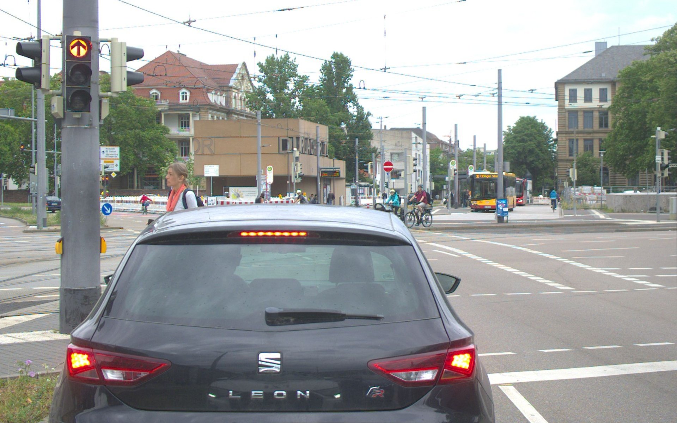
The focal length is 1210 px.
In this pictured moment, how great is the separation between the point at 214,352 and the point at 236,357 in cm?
9

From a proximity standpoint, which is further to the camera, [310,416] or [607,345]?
[607,345]

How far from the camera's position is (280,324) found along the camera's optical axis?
427 centimetres

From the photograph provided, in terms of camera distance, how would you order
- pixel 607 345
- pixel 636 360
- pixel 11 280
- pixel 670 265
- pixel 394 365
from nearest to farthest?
pixel 394 365
pixel 636 360
pixel 607 345
pixel 11 280
pixel 670 265

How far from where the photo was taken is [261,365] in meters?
4.16

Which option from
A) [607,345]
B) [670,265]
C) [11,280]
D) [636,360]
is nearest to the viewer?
[636,360]

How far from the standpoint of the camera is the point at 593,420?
8.27 metres

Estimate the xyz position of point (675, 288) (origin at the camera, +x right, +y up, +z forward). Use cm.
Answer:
(588, -141, 2096)

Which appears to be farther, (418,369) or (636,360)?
(636,360)

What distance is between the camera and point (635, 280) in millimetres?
22843

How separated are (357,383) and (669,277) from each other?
808 inches

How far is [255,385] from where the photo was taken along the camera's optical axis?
164 inches

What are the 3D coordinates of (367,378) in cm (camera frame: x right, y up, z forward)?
(11, -59, 417)

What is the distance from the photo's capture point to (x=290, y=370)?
418 cm

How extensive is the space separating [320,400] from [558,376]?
21.6 feet

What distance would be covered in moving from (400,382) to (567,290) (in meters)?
16.6

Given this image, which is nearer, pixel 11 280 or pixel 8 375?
pixel 8 375

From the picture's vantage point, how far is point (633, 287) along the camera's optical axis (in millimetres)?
21147

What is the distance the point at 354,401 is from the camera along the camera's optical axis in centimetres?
423

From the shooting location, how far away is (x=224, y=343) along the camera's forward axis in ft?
14.2

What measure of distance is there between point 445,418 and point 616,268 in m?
22.2

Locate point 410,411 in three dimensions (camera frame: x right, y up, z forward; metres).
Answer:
(0.26, -0.71, 4.25)

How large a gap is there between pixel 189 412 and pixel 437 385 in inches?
34.7
